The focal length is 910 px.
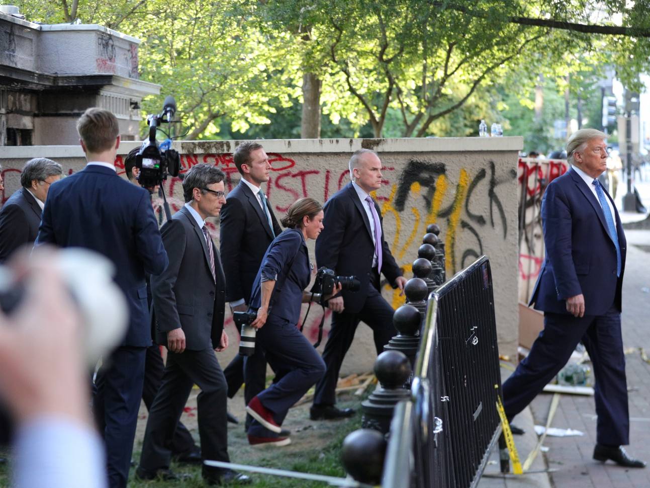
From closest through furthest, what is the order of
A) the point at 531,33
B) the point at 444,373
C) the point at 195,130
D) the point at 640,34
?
1. the point at 444,373
2. the point at 640,34
3. the point at 531,33
4. the point at 195,130

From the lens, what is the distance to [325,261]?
696 cm

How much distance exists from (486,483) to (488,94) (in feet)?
89.7

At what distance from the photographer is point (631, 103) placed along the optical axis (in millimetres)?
31727

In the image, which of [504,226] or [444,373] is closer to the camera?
[444,373]

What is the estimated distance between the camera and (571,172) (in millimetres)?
6075

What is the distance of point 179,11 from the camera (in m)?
21.5

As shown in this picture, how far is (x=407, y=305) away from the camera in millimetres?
3610

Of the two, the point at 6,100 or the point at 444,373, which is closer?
the point at 444,373

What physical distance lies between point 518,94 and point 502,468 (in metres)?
24.2

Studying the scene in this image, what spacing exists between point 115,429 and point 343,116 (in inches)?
962

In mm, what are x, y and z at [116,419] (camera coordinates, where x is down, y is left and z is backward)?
(923, 1094, -4791)

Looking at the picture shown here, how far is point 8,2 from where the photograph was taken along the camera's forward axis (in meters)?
18.4

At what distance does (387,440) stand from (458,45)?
16650mm

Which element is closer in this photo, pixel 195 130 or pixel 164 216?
pixel 164 216

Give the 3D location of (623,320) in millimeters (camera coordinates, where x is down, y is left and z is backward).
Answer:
(974, -3812, -11743)

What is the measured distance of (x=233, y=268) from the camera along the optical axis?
22.0 ft

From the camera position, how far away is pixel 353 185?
23.5 ft

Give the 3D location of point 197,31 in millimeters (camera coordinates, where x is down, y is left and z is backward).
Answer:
(-5312, 3201, -22884)

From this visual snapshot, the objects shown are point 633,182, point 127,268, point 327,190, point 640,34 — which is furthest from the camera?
point 633,182

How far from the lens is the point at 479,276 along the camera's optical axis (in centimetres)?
500

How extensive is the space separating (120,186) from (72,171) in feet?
14.1

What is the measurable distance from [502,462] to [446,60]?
603 inches
